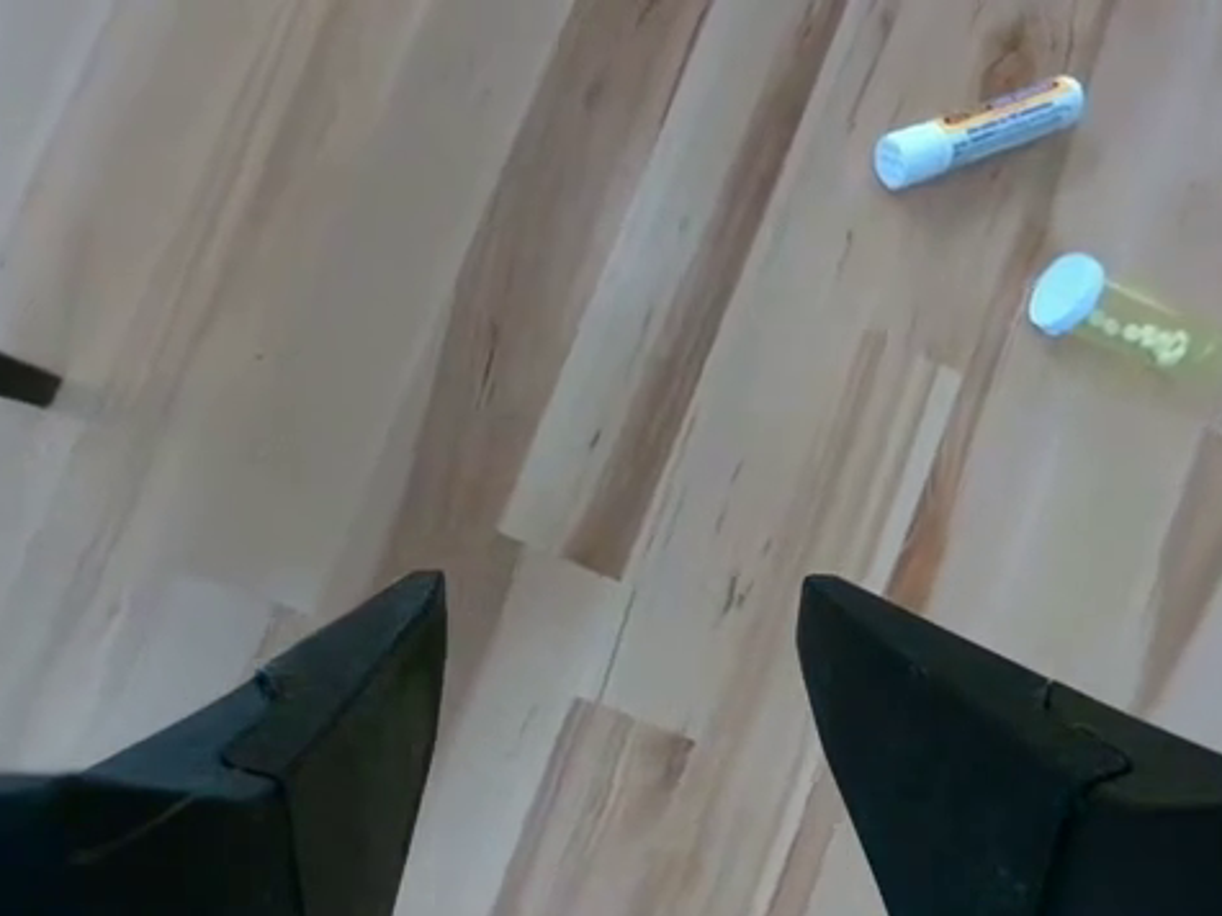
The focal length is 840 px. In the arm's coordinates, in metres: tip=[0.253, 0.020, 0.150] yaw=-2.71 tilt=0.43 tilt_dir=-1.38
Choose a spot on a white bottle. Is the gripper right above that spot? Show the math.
White bottle: at (1012, 119)
Going straight down, the gripper lands at: (542, 563)
Gap right in the image ≈ 0.157 m
Gap up in the image ≈ 0.148 m
Image right, in the arm's axes = (cos(yaw), sin(yaw)) = (cos(-2.71), sin(-2.71)) = (-0.908, -0.418)
Image up, in the arm's axes = (-sin(yaw), cos(yaw)) = (0.418, -0.908)
Move = gap right × image right + gap up × image up = 0.157 × (-0.908, -0.418) + 0.148 × (0.418, -0.908) = (-0.081, -0.200) m
Target = tip + move = (0.253, 0.020) + (-0.081, -0.200) = (0.172, -0.180) m
Length of the move = √((-0.081)² + (-0.200)²) = 0.216 m
Lined up (within 0.02 m)? 0.216 ≥ 0.02, so no
